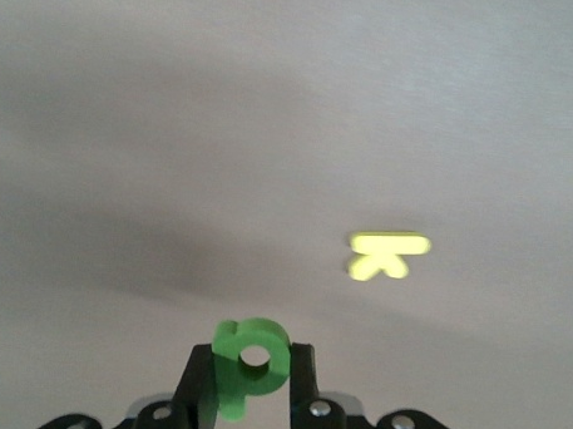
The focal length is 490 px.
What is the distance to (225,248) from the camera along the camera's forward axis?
0.751 ft

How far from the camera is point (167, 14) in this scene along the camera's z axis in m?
0.20

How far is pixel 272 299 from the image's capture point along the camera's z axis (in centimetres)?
23.7

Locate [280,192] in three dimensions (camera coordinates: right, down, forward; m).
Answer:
(-0.003, -0.010, 0.222)

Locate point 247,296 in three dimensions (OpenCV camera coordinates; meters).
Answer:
(-0.019, 0.039, 0.236)

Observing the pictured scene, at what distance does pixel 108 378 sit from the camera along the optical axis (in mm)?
247

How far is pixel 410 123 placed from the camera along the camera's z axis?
8.43 inches

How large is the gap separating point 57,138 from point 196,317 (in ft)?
0.34

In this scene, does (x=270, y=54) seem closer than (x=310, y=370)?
No

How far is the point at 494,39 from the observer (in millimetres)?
205

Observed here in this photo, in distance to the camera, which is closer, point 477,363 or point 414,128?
point 414,128

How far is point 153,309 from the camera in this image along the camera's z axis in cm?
23.7

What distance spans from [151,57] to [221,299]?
0.12m

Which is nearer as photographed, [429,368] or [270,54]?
[270,54]

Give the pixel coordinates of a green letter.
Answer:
(250, 363)

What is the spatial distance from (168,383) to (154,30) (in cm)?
17.0

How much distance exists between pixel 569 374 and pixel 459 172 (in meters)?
0.13

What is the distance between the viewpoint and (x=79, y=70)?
204 millimetres
